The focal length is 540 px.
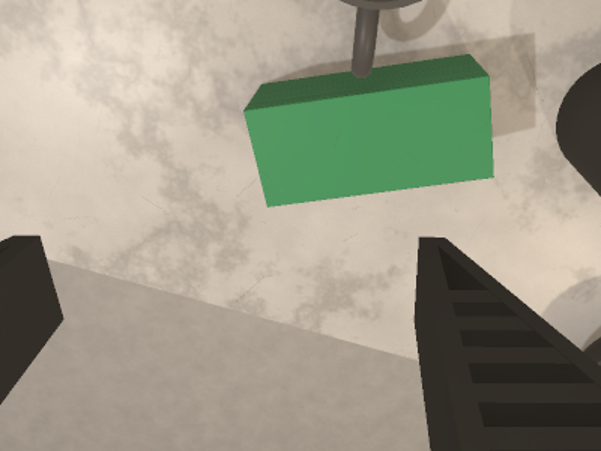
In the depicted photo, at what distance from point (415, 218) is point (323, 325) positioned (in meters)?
0.109

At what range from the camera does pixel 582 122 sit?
10.80 inches

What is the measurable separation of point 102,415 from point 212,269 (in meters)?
1.622

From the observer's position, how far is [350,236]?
364 millimetres

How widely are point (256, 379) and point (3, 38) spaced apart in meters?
1.471

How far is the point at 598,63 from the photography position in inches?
11.46

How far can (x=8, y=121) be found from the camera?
1.145 ft

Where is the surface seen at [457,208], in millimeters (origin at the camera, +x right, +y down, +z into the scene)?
(103, -11, 345)

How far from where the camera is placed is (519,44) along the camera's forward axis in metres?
0.291

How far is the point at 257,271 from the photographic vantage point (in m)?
0.384

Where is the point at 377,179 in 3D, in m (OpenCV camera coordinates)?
(0.041, -0.024, 0.283)

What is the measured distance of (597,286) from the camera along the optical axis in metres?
0.363

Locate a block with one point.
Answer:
(371, 131)

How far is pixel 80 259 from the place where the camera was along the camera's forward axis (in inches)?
15.51
